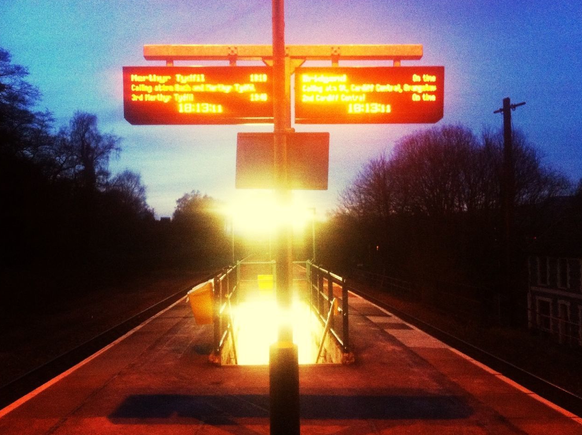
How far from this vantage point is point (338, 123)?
21.8 feet

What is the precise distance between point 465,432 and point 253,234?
172ft

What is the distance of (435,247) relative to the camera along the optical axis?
1421 inches

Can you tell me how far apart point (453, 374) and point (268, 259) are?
142 ft

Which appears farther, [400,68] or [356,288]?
[356,288]

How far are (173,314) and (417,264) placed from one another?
885 inches

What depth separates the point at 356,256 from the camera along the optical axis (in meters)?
50.4

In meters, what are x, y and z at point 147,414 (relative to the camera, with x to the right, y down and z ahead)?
(-1.71, 2.35, 6.59)

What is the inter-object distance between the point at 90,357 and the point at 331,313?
4752 millimetres

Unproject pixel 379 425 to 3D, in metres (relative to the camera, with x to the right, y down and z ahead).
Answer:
(1.00, 2.35, 6.22)

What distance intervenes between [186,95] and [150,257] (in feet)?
193

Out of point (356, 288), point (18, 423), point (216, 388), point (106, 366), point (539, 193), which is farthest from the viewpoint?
point (539, 193)

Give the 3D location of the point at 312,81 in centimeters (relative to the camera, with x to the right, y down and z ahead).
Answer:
(25, -159, 650)

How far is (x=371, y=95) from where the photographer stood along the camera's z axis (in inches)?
259

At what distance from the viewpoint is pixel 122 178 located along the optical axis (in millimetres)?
66516

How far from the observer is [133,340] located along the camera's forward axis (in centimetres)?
1162

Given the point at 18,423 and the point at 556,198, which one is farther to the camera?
the point at 556,198

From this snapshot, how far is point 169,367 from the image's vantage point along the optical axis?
29.7 feet

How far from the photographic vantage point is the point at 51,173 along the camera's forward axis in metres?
40.4

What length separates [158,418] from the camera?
6457 millimetres

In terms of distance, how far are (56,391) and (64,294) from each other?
20692mm

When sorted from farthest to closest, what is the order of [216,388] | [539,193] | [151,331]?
[539,193] → [151,331] → [216,388]

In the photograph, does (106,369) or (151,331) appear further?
(151,331)
